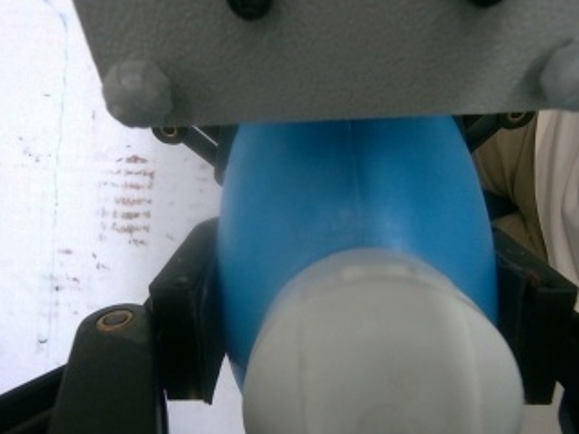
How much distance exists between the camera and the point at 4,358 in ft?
1.103

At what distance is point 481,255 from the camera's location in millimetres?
76

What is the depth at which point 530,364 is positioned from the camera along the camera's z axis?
74mm

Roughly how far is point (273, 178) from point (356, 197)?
0.017 m

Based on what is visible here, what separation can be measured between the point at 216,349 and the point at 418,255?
4.5 cm

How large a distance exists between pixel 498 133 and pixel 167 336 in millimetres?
451

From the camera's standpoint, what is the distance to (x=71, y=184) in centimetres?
32.1

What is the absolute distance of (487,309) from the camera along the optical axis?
7.5cm

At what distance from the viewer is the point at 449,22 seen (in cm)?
4.5

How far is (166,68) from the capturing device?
0.050 metres

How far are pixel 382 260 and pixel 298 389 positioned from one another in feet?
0.077

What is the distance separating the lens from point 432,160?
0.242 ft

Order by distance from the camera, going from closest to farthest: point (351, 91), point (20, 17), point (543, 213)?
point (351, 91)
point (20, 17)
point (543, 213)

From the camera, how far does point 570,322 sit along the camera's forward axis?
0.071 meters

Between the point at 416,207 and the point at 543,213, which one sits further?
the point at 543,213

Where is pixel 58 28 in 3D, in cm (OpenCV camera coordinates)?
(-17.7, -14.5, 30.9)

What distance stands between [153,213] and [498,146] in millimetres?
372

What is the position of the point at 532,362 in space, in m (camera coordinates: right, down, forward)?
(0.047, 0.028, 0.074)

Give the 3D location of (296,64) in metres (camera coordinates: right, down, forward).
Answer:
(0.001, -0.019, 0.049)

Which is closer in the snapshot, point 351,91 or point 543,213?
point 351,91

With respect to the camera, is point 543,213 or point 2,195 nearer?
point 2,195

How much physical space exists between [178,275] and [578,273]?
0.441 m

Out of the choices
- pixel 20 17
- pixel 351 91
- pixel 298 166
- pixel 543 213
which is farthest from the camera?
pixel 543 213
